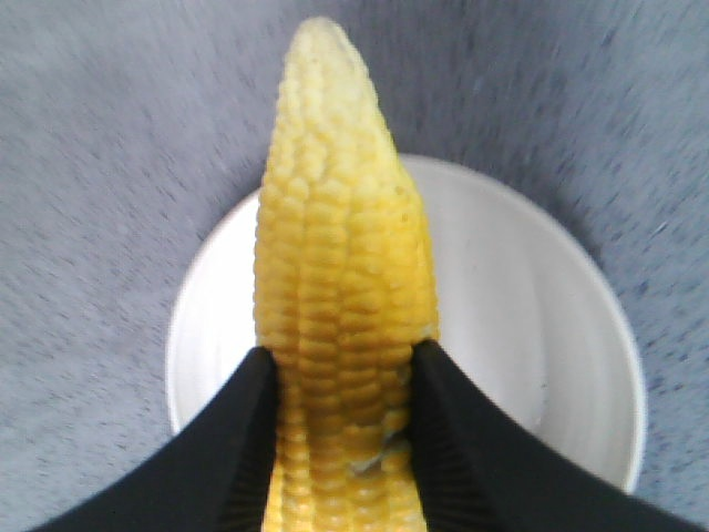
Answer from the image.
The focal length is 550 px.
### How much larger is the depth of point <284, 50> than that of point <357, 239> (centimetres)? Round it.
It's 15 centimetres farther away.

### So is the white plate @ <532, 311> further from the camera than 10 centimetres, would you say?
Yes

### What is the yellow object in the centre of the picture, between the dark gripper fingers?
An ear of corn.

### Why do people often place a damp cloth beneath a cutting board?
A damp cloth helps to keep the board from sliding during cutting.

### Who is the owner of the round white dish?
The photo does not show that.

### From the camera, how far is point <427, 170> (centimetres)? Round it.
21 centimetres from the camera.

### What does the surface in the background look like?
A speckled, dark grey surface.

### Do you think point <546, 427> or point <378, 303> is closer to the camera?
Point <378, 303> is nearer.

